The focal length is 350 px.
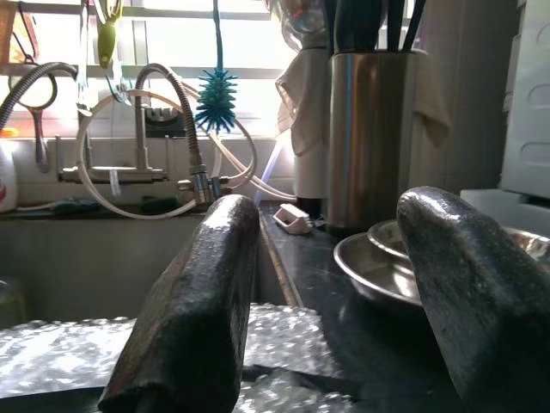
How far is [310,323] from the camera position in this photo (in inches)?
8.02

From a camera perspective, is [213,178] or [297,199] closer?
[213,178]

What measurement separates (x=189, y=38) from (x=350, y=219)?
50.1cm

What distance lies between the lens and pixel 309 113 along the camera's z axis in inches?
19.96

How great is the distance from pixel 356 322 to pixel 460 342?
18.9cm

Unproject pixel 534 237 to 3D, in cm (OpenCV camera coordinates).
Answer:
(21.5, 3.0, 27.2)

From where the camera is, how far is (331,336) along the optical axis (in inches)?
8.90

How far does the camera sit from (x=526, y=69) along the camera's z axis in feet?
1.63

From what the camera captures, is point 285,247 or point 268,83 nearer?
point 285,247

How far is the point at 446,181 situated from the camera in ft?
2.20

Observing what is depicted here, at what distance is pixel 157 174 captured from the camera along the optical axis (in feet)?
1.97

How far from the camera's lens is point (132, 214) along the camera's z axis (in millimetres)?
567

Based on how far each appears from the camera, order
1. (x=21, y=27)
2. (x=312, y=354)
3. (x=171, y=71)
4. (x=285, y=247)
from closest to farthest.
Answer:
(x=312, y=354) < (x=285, y=247) < (x=171, y=71) < (x=21, y=27)

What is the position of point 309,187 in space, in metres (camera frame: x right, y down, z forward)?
(0.057, -0.021, 0.531)

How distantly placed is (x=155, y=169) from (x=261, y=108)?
237 mm

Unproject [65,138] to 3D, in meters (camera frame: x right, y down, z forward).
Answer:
(-0.374, -0.111, 0.600)

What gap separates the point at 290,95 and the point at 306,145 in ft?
0.28

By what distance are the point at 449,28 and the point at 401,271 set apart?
1.887ft

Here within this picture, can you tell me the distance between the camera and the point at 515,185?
0.51 metres

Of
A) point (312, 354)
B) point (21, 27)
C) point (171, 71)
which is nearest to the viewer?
point (312, 354)

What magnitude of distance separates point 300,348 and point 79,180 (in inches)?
21.42

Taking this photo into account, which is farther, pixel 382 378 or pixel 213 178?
pixel 213 178

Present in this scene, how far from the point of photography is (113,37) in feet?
1.77
